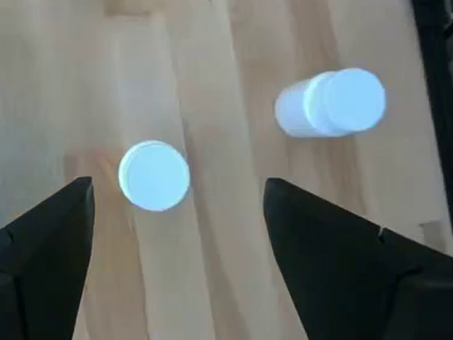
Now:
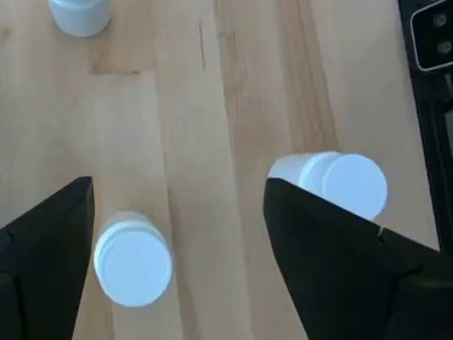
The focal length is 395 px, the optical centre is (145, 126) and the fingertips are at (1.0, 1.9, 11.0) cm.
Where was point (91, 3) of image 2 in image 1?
out of view
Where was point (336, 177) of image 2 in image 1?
[337, 88]
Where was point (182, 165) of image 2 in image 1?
[195, 99]
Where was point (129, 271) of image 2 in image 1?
[151, 179]
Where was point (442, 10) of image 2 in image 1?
out of view
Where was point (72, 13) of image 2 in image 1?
out of view
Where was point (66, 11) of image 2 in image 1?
out of view
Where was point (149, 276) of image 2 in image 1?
[170, 182]
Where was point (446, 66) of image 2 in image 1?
out of view
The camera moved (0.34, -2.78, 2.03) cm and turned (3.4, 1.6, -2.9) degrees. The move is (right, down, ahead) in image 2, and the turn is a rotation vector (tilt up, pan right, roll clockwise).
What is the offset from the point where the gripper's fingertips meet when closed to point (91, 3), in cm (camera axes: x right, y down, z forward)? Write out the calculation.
Same point in image 1: out of view, so can't triangulate
Depth ≈ 21.6 cm
Right of the camera = (x - centre x) × depth / focal length = (91 - 145) × 21.6 / 395 = -3.0 cm
Down from the camera = (y - centre y) × depth / focal length = (3 - 126) × 21.6 / 395 = -6.7 cm
From the fingertips = (right, down, depth) - fingertips = (-3.0, -6.7, 21.6) - (1.0, 1.9, 11.0) = (-4.0, -8.6, 10.6) cm
Is that point where the fingertips would close? no
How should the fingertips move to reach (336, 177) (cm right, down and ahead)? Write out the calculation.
Same point in image 1: (337, 88)
Lens distortion: small
Corrected for the turn = (337, 88) rotated by (-3.4, -1.6, 2.9) degrees = (324, 121)
Parallax in y = 121 - 177 = -56 px
Pixels from centre = 121 - 126 = -5 px
Depth = (focal length × move down - pixels from centre × move ahead) / parallax = (395 × (-2.78) - (-5) × 2.03) / (-56) = (-1098.1 - (-10.15)) / (-56) = -1087.95 / (-56) = 19.4 cm
Right of the camera = (x - centre x) × depth / focal length = (336 - 145) × 19.4 / 395 = 9.4 cm
Down from the camera = (y - centre y) × depth / focal length = (177 - 126) × 19.4 / 395 = 2.5 cm
From the fingertips = (right, down, depth) - fingertips = (9.4, 2.5, 19.4) - (1.0, 1.9, 11.0) = (8.4, 0.6, 8.4) cm
Is that point where the fingertips would close? no
